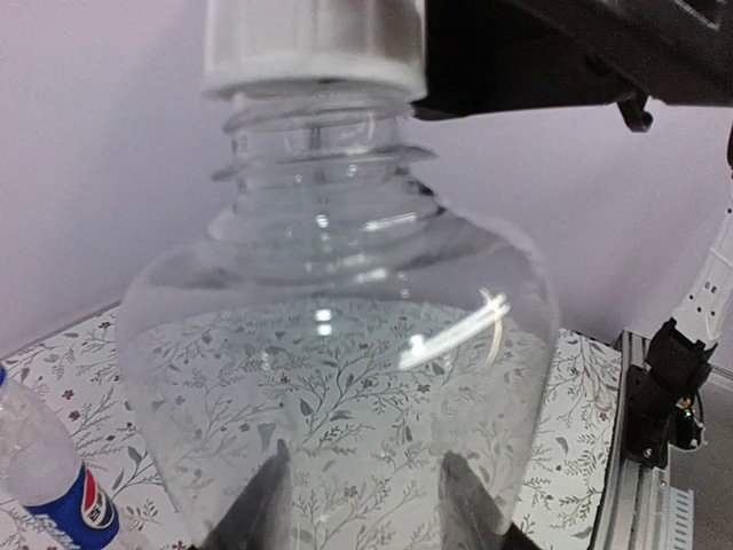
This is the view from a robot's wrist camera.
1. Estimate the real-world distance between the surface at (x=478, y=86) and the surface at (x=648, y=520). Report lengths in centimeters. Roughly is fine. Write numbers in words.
Forty-six centimetres
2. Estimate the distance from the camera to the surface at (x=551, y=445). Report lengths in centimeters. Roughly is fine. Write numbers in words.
Thirty-nine centimetres
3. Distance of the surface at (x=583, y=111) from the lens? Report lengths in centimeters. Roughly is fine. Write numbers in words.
Fifty-two centimetres
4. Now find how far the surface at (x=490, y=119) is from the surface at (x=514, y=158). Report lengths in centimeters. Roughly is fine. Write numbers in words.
Eight centimetres
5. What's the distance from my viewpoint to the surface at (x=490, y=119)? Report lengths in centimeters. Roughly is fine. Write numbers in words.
Sixty centimetres
